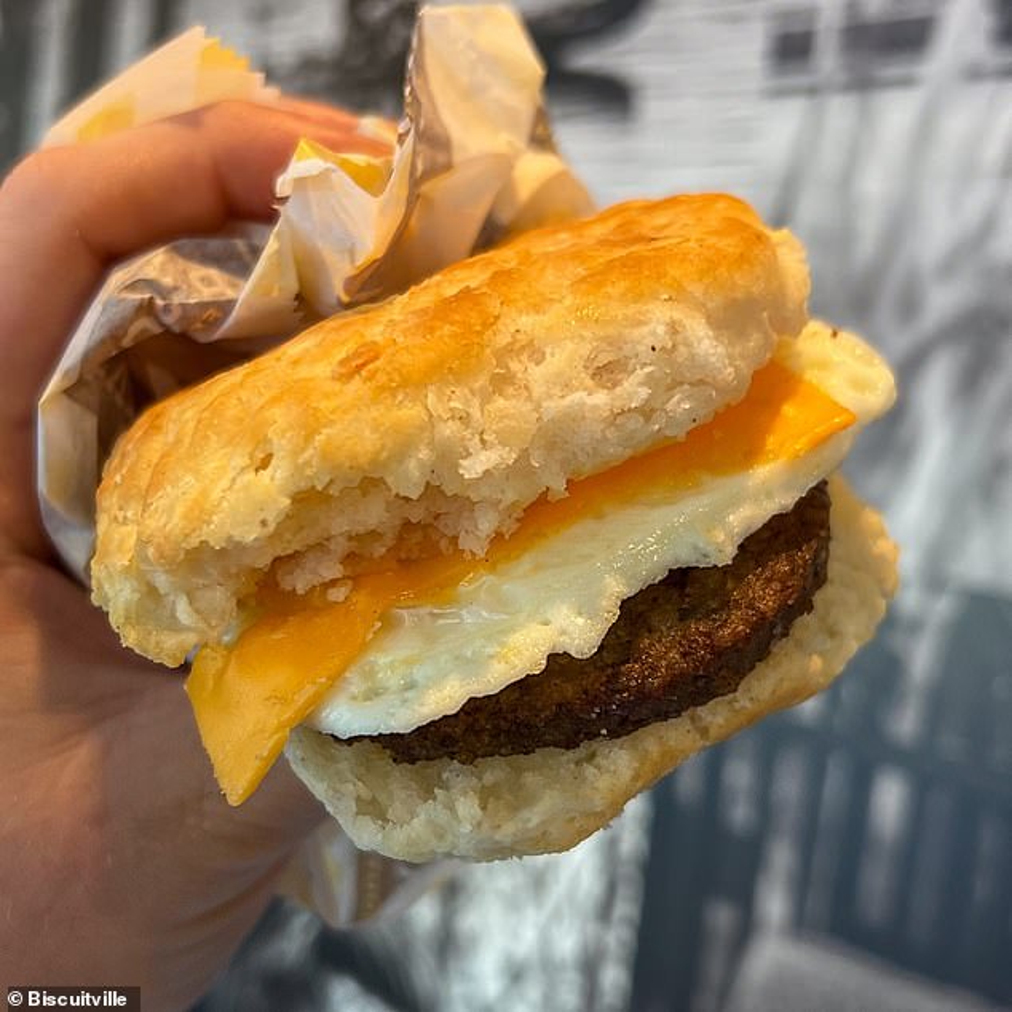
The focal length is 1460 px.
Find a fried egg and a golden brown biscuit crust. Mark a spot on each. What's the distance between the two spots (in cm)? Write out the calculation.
Fried egg: at (537, 572), depth ≈ 17.8 cm
Golden brown biscuit crust: at (438, 411), depth ≈ 16.6 cm
Difference in the image plane ≈ 2.2 cm
Depth difference = 17.8 − 16.6 = 1.2 cm
Distance = √(difference in the image plane² + depth difference²) = √(2.2² + 1.2²) = 2.5 cm
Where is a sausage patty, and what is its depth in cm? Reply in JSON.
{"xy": [652, 650], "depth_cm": 17.9}
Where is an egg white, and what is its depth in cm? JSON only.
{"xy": [589, 567], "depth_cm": 17.7}
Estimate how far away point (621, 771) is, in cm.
18.0
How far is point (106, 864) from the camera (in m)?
0.22
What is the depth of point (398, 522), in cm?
17.6
